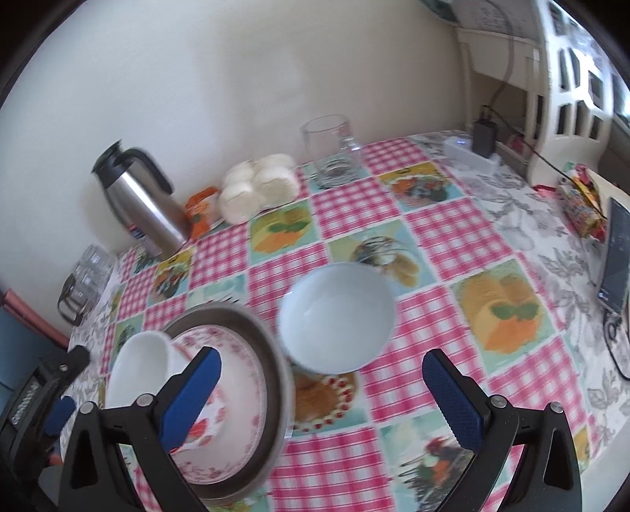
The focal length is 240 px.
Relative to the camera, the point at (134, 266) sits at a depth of 50 cm.
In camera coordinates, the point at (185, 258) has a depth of 43 cm.
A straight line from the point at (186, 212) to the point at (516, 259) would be 61 cm long.
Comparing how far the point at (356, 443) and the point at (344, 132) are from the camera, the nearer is the point at (356, 443).
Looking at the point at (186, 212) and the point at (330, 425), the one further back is the point at (186, 212).
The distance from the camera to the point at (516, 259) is 24 cm.
